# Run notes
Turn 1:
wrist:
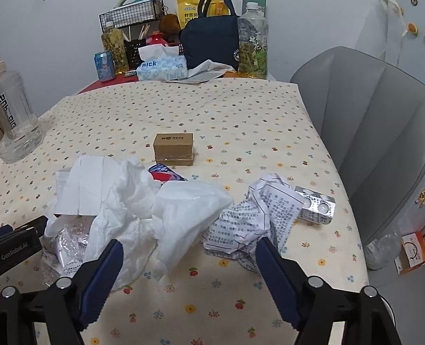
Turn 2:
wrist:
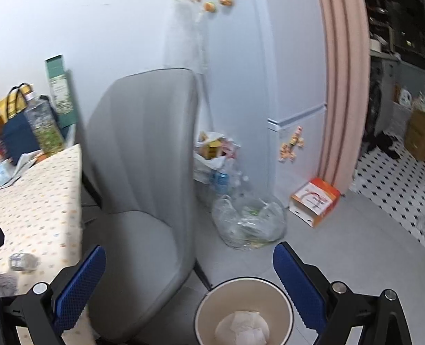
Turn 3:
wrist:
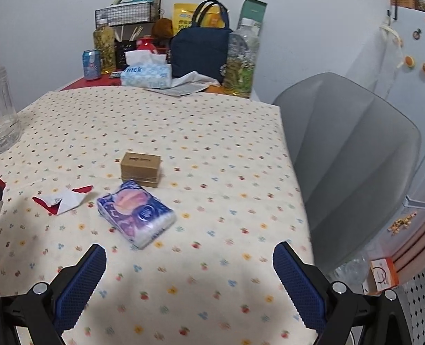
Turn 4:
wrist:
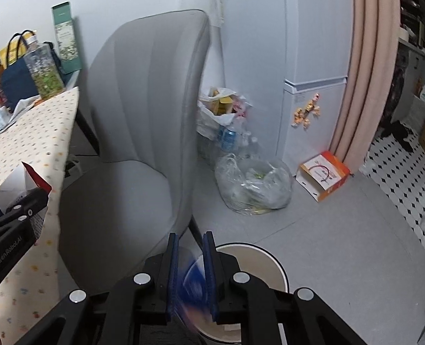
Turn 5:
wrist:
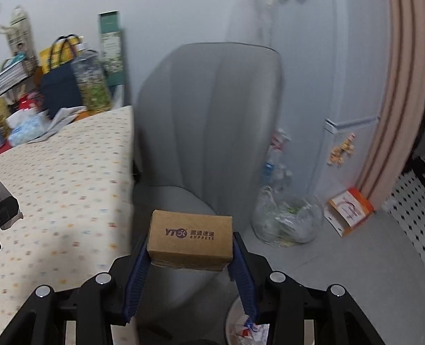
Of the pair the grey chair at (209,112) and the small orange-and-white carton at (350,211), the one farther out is the small orange-and-white carton.
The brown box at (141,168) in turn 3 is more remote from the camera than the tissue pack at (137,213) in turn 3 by 0.04 metres.
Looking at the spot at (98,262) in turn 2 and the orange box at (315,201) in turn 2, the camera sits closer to the spot at (98,262) in turn 2.
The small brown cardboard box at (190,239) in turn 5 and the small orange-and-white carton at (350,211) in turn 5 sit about 1.19 metres from each other.
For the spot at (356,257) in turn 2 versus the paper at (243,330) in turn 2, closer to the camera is the paper at (243,330) in turn 2.
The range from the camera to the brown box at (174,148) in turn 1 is 0.24 metres.
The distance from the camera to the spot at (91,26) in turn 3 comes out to 0.74 metres.
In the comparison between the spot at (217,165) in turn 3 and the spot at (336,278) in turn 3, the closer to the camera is the spot at (217,165) in turn 3.
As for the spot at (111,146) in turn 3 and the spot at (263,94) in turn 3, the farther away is the spot at (263,94) in turn 3.
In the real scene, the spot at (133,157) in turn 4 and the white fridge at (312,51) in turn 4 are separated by 0.79 metres, point to point.
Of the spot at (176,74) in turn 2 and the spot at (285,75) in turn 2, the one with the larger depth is the spot at (285,75) in turn 2.
